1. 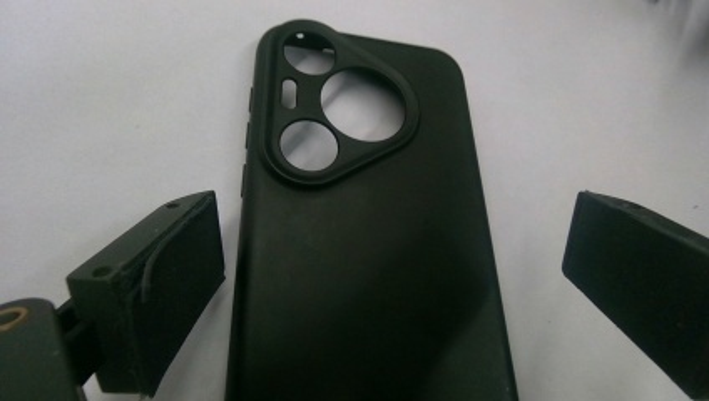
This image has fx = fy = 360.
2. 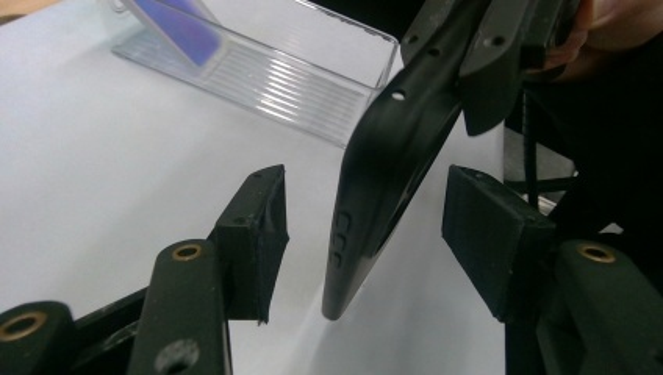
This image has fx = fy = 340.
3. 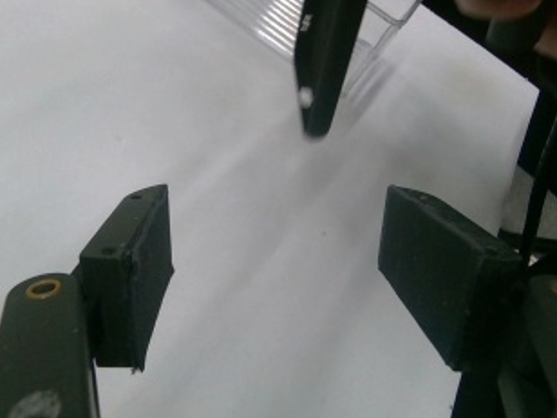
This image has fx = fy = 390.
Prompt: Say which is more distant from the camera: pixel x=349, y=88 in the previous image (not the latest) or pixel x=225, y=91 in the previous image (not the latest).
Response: pixel x=349, y=88 in the previous image (not the latest)

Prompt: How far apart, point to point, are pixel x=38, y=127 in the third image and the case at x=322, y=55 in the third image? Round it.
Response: about 6in

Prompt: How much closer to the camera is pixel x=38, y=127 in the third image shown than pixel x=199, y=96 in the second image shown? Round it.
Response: 4in

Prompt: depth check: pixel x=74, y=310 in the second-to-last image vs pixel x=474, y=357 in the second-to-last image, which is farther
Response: pixel x=474, y=357 in the second-to-last image

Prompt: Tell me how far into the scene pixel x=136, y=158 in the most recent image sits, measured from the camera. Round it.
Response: about 9in

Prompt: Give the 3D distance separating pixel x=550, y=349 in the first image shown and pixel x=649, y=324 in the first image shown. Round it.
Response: about 2in

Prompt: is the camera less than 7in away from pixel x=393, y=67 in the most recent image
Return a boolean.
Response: false

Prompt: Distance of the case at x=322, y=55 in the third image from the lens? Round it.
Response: about 6in

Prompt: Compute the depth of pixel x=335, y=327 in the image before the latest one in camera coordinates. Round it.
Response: about 9in

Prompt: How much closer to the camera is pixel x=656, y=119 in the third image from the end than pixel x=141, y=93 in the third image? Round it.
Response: 3in

